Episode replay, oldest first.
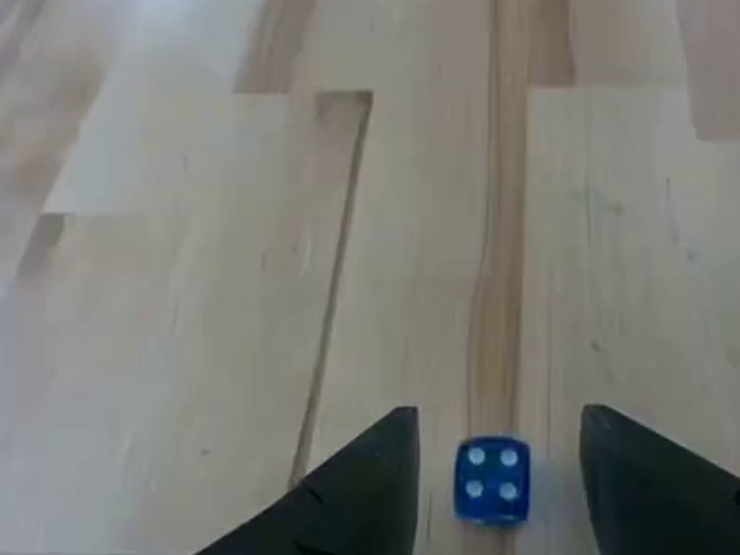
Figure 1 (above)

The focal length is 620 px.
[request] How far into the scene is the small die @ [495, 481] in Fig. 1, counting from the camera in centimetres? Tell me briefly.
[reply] Roughly 11.6 cm.
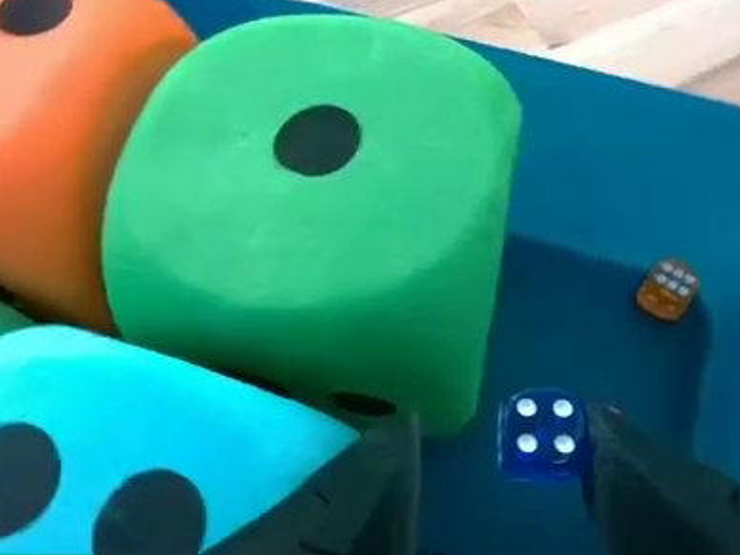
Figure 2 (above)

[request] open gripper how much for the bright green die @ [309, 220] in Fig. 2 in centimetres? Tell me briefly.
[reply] 7.8 cm
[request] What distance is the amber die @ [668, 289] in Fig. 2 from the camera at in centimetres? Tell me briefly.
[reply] Roughly 18.5 cm.
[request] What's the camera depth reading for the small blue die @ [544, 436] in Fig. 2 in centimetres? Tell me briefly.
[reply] It's 10.5 cm away.
